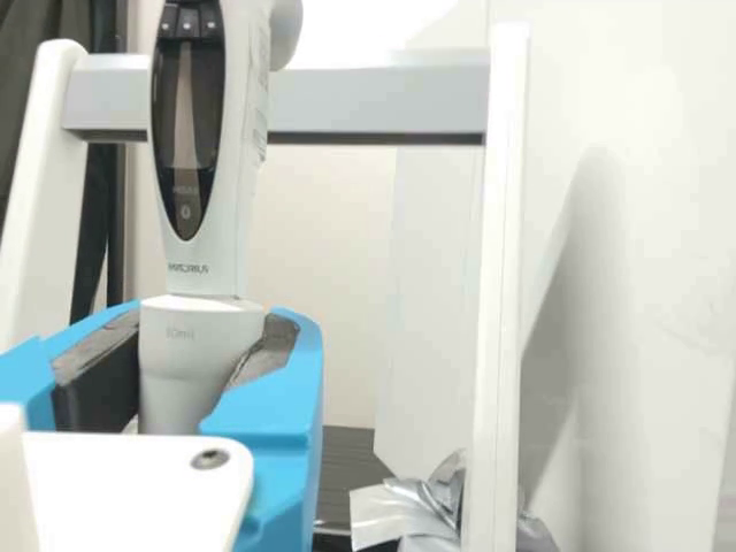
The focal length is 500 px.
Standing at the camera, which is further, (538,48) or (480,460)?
(538,48)

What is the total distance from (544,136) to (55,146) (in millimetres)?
304

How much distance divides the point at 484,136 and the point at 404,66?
60 mm

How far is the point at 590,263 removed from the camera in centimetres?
29.5

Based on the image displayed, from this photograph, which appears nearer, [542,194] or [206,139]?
[206,139]

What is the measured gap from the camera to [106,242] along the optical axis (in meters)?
1.119

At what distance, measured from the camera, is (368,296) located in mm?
1035

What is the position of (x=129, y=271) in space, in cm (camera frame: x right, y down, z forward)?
(-54.4, -0.8, 113.0)

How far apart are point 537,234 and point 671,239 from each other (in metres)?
0.092

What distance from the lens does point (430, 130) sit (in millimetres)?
272

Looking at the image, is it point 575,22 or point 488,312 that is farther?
point 575,22

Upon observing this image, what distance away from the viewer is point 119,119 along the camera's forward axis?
0.990ft

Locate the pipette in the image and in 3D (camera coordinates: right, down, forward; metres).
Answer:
(198, 366), at (-0.038, 0.020, 0.110)

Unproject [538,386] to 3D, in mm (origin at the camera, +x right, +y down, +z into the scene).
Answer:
(109, 73, 330)

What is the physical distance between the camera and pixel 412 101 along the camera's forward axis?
27.5 cm

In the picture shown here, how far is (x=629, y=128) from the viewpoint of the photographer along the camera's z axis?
0.901 ft

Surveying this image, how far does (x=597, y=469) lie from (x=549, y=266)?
12.3cm

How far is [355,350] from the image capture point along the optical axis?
1.043 m
